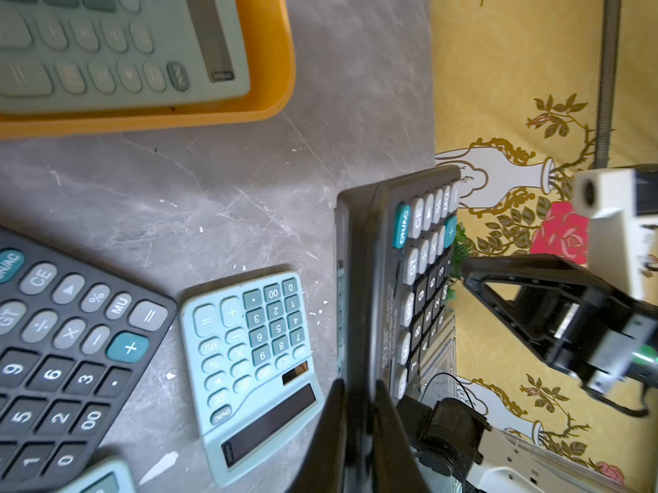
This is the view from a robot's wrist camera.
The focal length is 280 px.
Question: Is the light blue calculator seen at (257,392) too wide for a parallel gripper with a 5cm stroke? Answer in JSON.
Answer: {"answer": true}

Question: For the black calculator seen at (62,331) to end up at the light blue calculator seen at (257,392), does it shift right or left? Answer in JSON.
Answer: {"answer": "right"}

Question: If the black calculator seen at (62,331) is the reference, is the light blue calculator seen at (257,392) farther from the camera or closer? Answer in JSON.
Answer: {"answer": "farther"}

